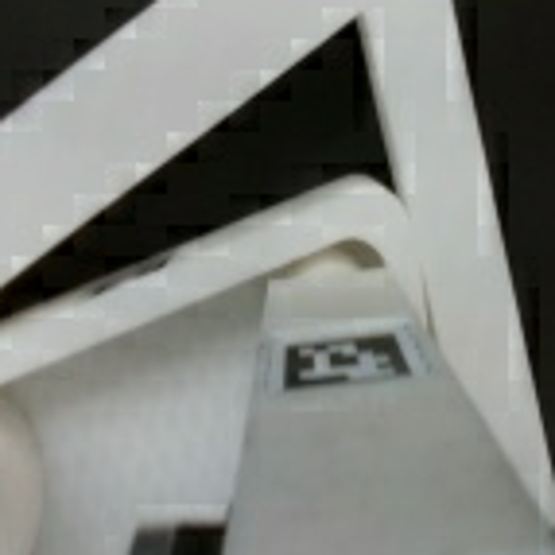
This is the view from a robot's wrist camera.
So which is further, the spot at (x=9, y=494) or the spot at (x=409, y=9)?
A: the spot at (x=9, y=494)
B: the spot at (x=409, y=9)
=> A
Is the spot at (x=471, y=207) nearer than 320 mm to the camera or not?
A: Yes
B: No
=> A
What's the distance to the spot at (x=529, y=293) from the camera position?
A: 106 mm
B: 177 mm
=> B
